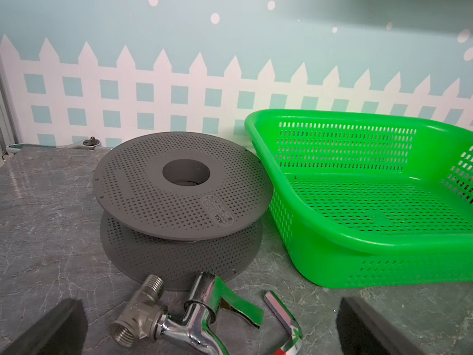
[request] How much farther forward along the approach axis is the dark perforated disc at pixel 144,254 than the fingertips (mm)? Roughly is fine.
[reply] That'd be 149 millimeters.
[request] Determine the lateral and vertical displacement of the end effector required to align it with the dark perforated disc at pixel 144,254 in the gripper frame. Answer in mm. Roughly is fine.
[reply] It's 66 millimeters left and 120 millimeters down in the gripper's frame.
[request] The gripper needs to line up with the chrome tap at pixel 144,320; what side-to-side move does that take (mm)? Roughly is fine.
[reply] Looks like 49 millimeters left.
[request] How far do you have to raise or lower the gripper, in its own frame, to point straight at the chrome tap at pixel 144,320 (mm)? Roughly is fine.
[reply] Shift 107 millimeters down to line up.
